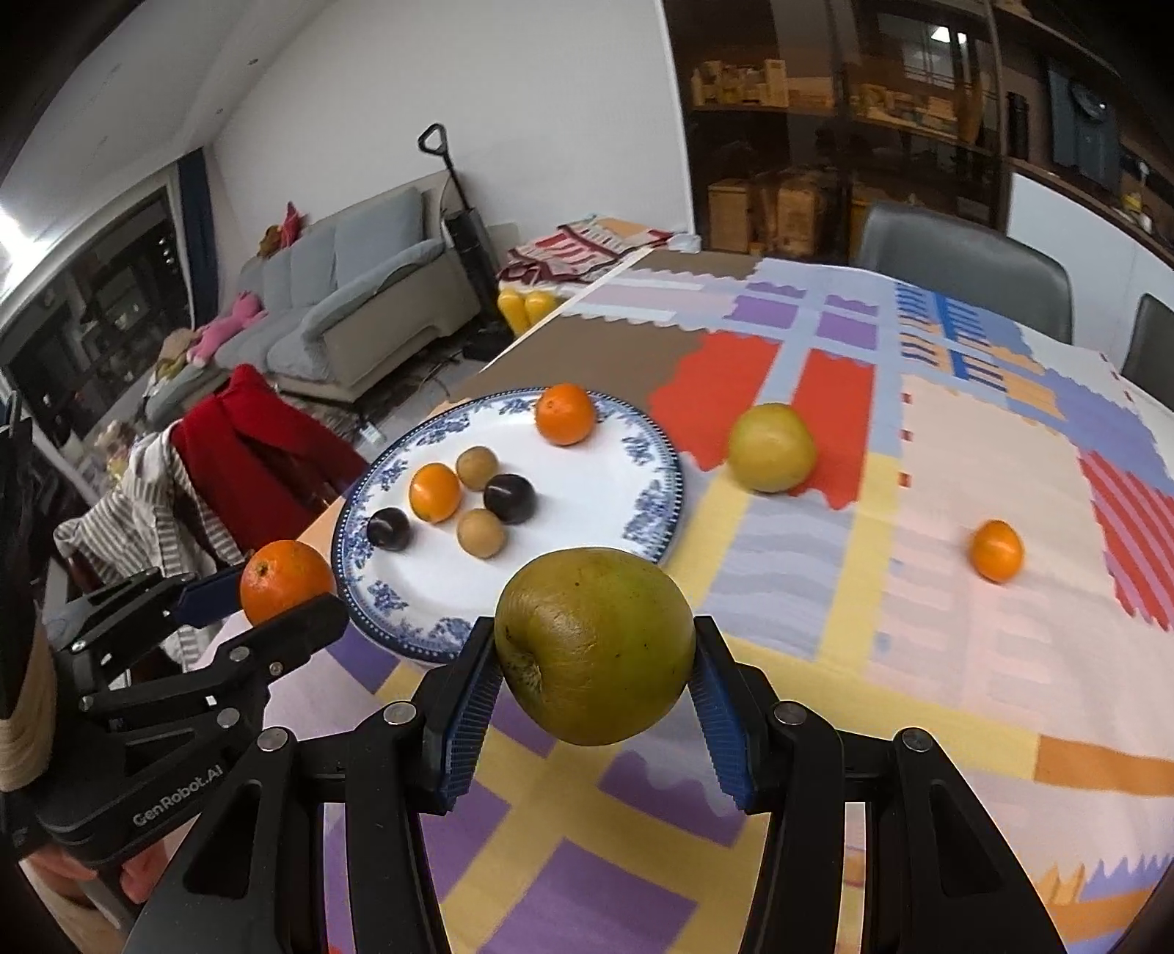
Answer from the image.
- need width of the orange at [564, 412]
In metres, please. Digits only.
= 0.038
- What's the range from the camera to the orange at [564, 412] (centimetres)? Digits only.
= 27.6
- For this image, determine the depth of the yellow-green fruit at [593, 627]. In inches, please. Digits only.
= 3.5
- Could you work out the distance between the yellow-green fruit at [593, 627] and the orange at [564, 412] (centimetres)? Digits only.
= 20.5
